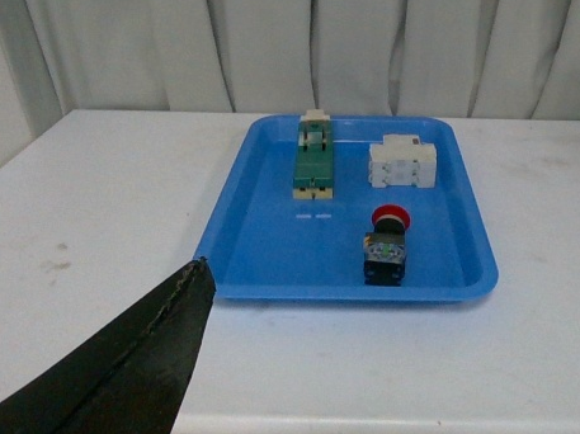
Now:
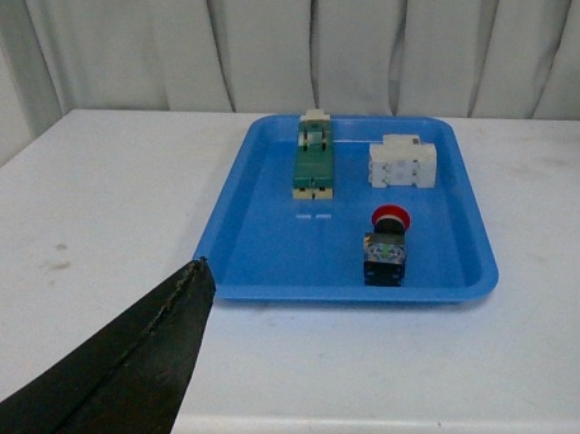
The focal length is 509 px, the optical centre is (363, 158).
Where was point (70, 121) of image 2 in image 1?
[70, 121]
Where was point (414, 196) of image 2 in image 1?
[414, 195]
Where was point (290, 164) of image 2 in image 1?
[290, 164]
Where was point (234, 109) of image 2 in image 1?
[234, 109]
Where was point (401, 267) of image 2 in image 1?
[401, 266]
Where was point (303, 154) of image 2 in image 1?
[304, 154]
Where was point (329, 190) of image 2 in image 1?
[329, 190]
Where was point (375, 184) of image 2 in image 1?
[374, 184]
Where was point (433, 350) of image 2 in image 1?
[433, 350]
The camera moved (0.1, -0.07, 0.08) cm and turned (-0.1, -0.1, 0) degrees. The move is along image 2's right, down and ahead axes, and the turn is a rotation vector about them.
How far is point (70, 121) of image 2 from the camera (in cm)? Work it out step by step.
Same point in image 1: (70, 121)
Lens distortion: small
With the camera's turn undone = (70, 121) rotated by (0.1, 0.1, 0) degrees = (71, 120)
Parallax in x = 71 - 70 = 1 px, too small to triangulate
Estimated depth ~ 72.0 cm
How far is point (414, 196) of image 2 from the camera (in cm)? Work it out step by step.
Same point in image 1: (414, 195)
Lens distortion: small
With the camera's turn undone = (414, 195) rotated by (0.1, 0.1, 0) degrees = (415, 194)
Parallax in y = 194 - 196 = -2 px, too small to triangulate
Estimated depth ~ 57.5 cm
